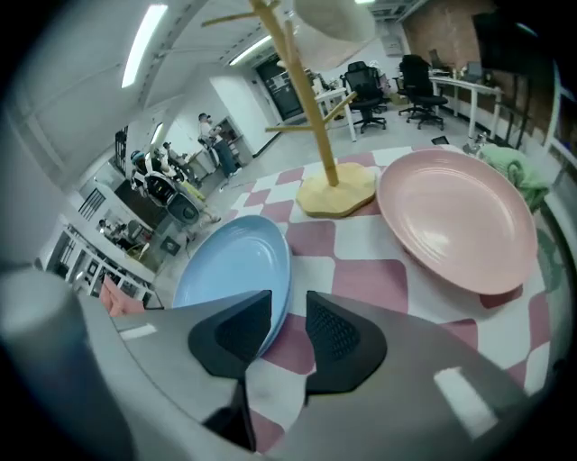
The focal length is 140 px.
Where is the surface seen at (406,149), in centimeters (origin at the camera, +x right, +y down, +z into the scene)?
(27.4, -18.1, 23.4)

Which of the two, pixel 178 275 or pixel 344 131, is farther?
pixel 344 131

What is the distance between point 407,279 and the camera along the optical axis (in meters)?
0.115

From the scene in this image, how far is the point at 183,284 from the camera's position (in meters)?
0.221

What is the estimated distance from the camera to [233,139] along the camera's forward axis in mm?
3108

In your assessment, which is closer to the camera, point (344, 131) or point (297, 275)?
point (297, 275)

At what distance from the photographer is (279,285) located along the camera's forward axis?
17.5 cm

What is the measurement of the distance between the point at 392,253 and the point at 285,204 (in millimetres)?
218

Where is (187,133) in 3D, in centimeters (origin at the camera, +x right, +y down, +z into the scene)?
(-305.6, -279.9, 308.3)

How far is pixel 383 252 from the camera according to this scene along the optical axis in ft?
0.481

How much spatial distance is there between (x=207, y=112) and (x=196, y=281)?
4.302 m

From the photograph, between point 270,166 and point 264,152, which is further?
point 264,152

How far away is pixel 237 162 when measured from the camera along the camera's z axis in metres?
3.358

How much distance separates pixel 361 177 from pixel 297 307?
0.791 ft

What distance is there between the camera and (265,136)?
376.5cm

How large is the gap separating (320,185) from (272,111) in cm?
564.9

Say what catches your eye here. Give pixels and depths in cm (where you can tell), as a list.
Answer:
- checked cloth [361,278]: 14.1 cm
- pink plate [459,216]
- blue plate [230,269]: 23.4 cm

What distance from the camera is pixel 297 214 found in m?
0.256
